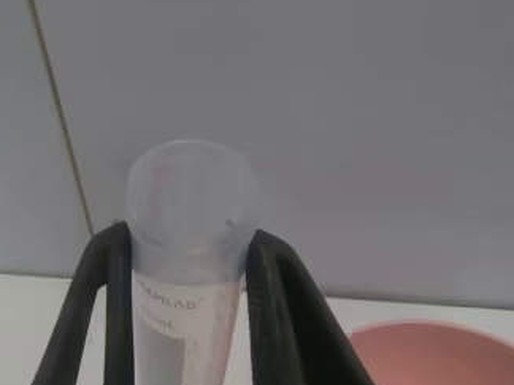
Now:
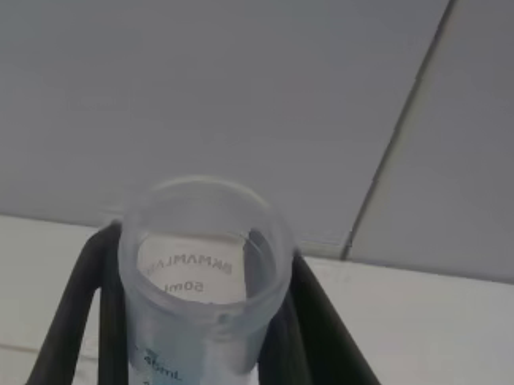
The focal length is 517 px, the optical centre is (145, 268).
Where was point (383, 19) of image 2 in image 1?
[0, 96]
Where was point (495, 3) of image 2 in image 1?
[77, 73]
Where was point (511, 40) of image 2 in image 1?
[109, 99]
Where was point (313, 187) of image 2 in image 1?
[36, 225]
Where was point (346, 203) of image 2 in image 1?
[70, 235]
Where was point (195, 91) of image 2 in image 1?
out of view
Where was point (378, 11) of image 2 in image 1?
out of view
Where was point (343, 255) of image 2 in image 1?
hidden
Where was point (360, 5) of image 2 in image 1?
out of view
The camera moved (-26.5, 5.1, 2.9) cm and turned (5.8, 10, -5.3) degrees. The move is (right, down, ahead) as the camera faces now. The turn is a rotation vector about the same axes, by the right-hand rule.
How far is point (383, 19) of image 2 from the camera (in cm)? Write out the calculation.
In image 1: (0, 96)
Lens distortion: small
With the camera's turn undone = (0, 96) rotated by (-5.8, -10, 5.3) degrees = (-82, 126)
Disparity in x = -82 − 383 = -465 px
Pixels from centre = -82 − 145 = -227 px
Depth = (focal length × move right − pixels from centre × move ahead) ÷ disparity = (517 × (-26.5) − (-227) × 2.9) ÷ (-465) = (-13700.5 − (-658.3)) ÷ (-465) = -13042.2 ÷ (-465) = 28.0 cm
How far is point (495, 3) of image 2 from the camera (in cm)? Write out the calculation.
In image 1: (77, 73)
Lens distortion: too large to triangulate
Estimated depth ≈ 26.6 cm
